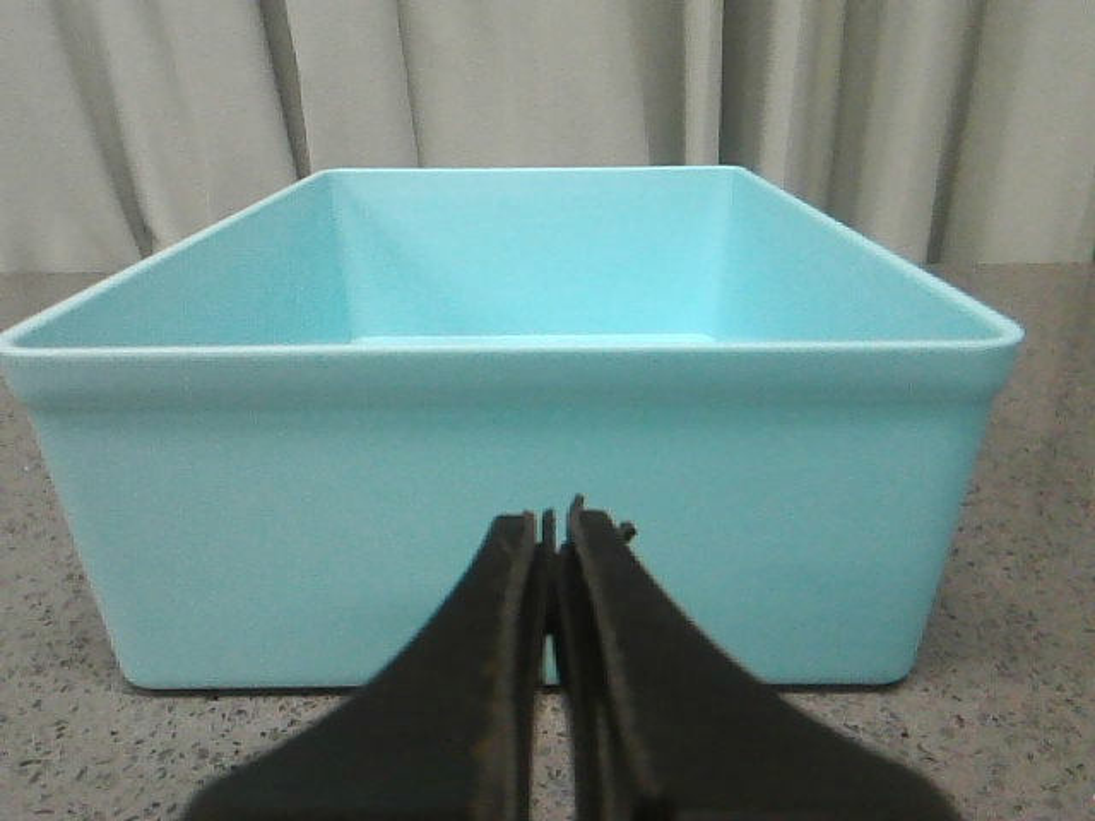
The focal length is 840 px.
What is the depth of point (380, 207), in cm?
48.7
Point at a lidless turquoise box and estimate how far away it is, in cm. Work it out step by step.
Position in the image: (291, 414)
Opposite edges: (37, 430), (985, 424)
Size in the image = sqrt((985 - 37)^2 + (430 - 424)^2) = 948 px
True size: about 22.0 cm
Distance from the camera = focal length * true size / size in the image = 840 * 22.0 / 948 = 19.5 cm
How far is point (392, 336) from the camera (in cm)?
51.0
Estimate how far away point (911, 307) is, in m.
0.241
